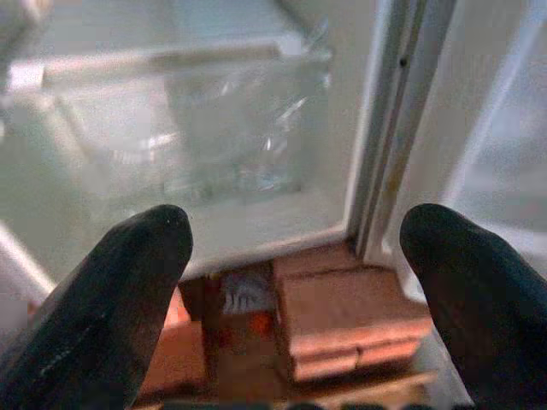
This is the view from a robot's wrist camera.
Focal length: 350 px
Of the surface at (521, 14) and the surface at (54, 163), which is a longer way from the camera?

surface at (54, 163)

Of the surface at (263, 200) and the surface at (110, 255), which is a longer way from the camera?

surface at (263, 200)

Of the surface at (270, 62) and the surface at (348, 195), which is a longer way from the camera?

surface at (348, 195)

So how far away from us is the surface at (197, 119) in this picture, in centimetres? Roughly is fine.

44

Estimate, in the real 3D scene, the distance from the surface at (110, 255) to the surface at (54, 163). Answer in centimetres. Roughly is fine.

47

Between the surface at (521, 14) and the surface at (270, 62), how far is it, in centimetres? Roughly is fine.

25

